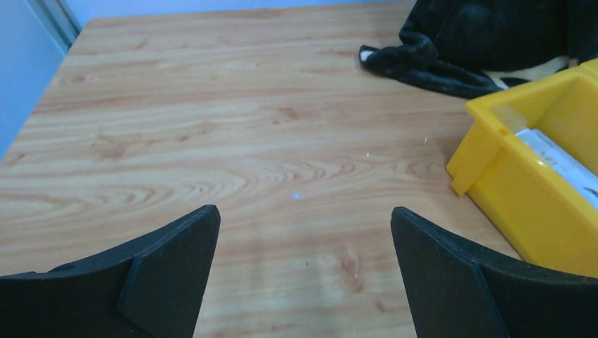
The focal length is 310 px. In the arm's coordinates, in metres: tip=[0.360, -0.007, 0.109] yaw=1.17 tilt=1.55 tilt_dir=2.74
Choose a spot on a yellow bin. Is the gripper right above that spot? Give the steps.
Yellow bin: at (544, 217)
Spot straight below the gripper: (307, 279)
Offset right in the picture ~ 0.155 m
Offset up in the picture ~ 0.023 m
Picture right, in the arm's axes = (cos(yaw), sin(yaw)) = (cos(1.17), sin(1.17)) = (0.390, 0.921)
Picture up, in the arm's axes = (-sin(yaw), cos(yaw)) = (-0.921, 0.390)
Move = offset right * picture right + offset up * picture up = 0.155 * (0.390, 0.921) + 0.023 * (-0.921, 0.390) = (0.039, 0.152) m
New position = tip + move = (0.360, -0.007) + (0.039, 0.152) = (0.399, 0.145) m
Distance to move = sqrt(0.039**2 + 0.152**2) = 0.157 m
Lined up (within 0.02 m)? 0.157 >= 0.02, so no
